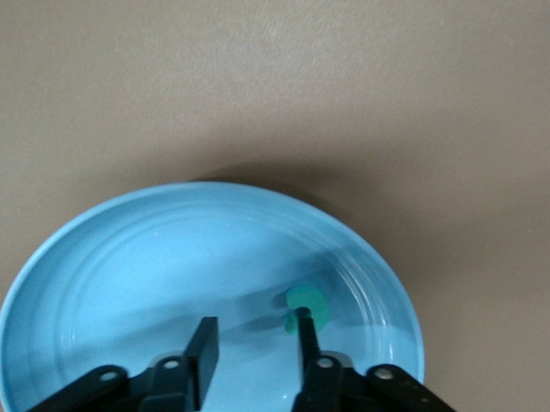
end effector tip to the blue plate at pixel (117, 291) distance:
7.3 cm
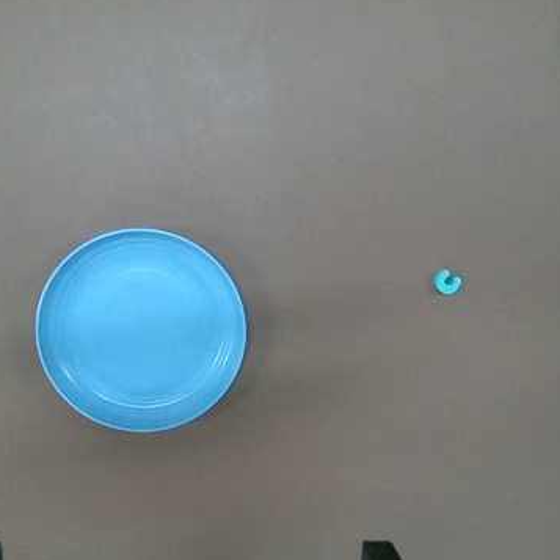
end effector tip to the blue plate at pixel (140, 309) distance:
44.1 cm
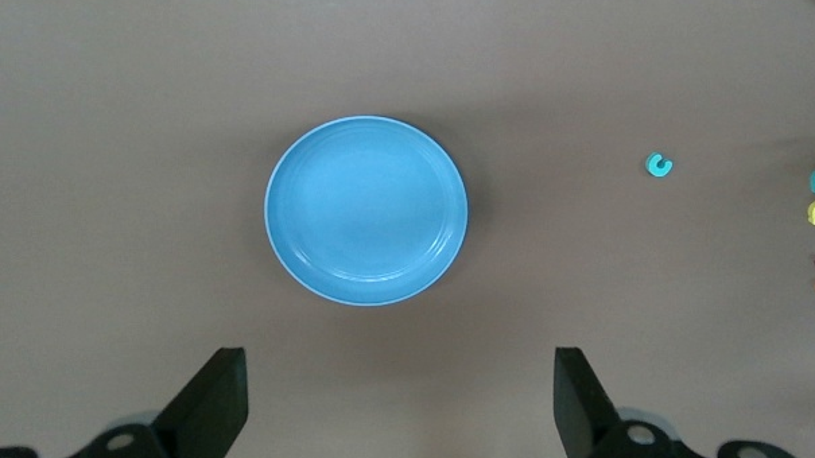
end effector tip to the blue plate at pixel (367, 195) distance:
37.2 cm
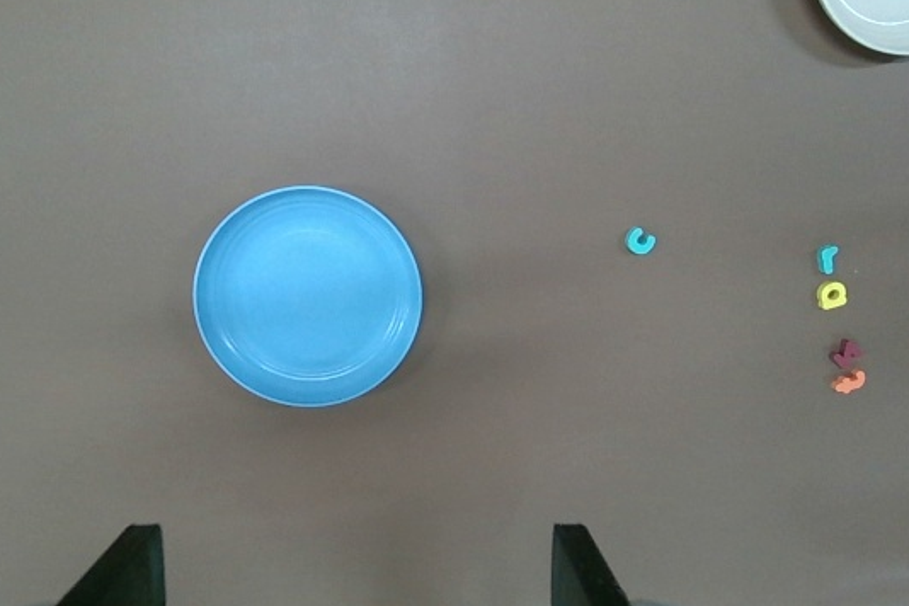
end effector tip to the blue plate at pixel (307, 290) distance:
44.2 cm
